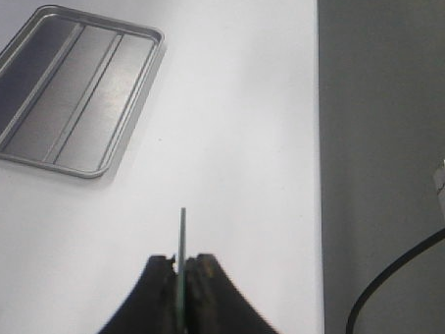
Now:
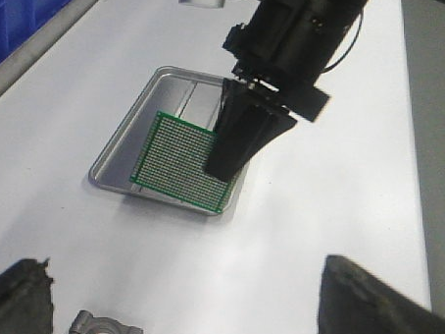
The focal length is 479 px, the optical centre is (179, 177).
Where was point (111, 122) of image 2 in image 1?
out of view
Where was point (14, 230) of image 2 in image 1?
out of view
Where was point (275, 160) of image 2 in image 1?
[168, 115]
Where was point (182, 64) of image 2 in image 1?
[71, 4]
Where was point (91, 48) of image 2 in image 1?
out of view
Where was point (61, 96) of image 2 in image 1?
out of view
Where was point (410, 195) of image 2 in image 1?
[307, 153]
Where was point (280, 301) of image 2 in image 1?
hidden
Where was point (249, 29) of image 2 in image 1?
out of view
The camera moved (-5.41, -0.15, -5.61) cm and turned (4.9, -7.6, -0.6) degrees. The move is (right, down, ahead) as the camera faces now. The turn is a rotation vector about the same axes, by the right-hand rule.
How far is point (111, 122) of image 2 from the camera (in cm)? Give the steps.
Same point in image 1: out of view, so can't triangulate
Estimated depth ≈ 56.2 cm
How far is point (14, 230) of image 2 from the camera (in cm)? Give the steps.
Same point in image 1: out of view, so can't triangulate
Estimated depth ≈ 43.9 cm
